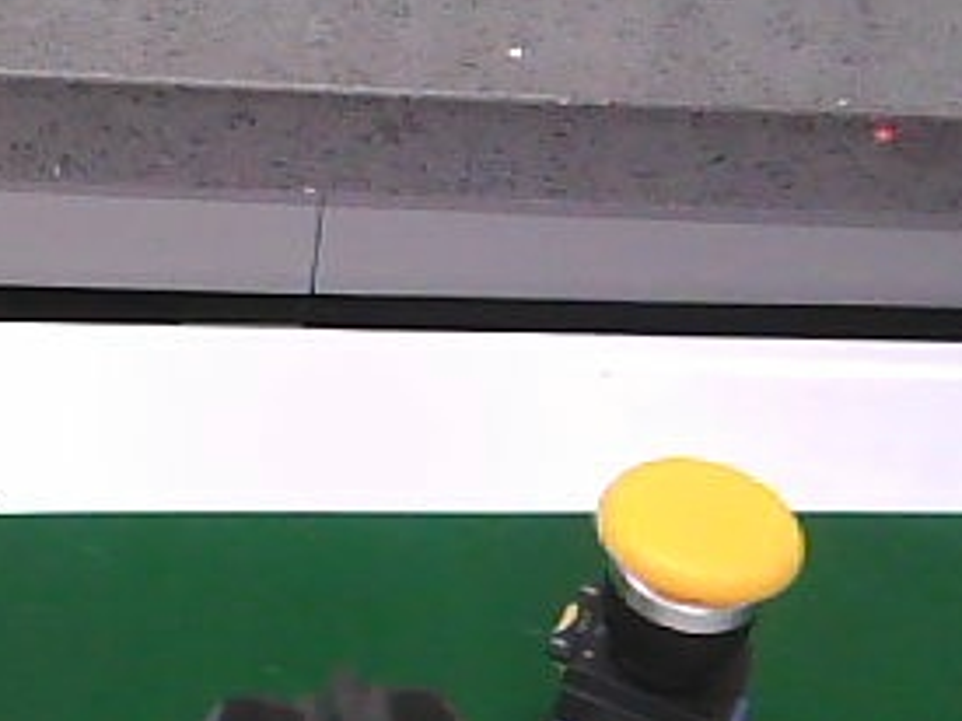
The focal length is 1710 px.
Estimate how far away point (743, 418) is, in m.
0.591
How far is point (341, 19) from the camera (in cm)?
59.2
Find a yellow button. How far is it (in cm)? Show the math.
Position in the image: (701, 533)
Edge pixels: (599, 533), (799, 533)
Size in pixels = 799 - 599 = 200 px
True size ≈ 3.7 cm
Depth = focal length * true size / size in pixels = 1710 * 3.7 / 200 = 31.6 cm
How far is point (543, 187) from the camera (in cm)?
58.1
